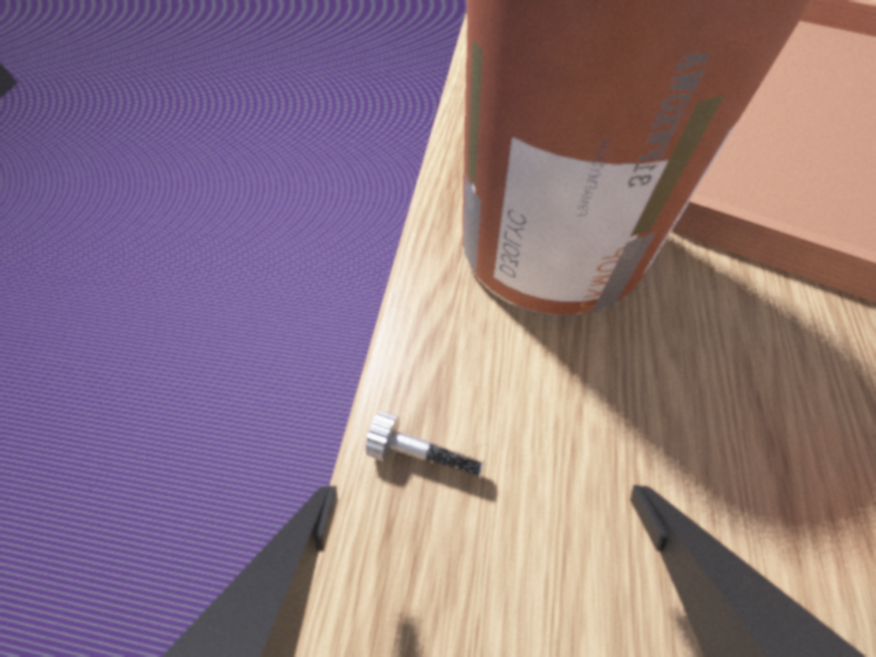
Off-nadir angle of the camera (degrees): 30
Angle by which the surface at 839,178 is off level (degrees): 0
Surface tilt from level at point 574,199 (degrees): 90
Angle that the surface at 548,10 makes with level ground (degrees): 90
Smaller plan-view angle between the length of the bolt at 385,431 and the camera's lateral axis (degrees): 19
